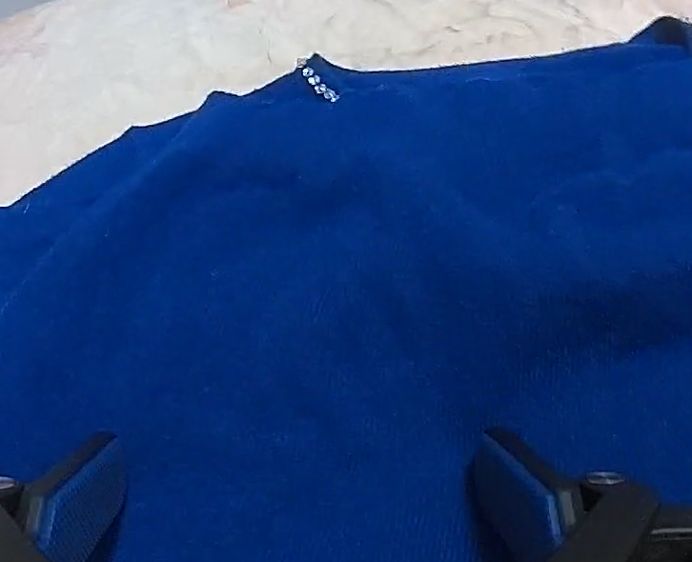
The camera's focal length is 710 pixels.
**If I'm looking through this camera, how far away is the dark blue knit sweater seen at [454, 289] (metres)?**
about 0.176m

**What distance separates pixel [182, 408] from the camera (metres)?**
about 0.170m

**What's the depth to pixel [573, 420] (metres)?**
about 0.155m

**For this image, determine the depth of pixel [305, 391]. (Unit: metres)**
about 0.169m

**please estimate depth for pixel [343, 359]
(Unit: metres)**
about 0.173m

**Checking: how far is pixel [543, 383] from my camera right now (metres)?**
about 0.162m

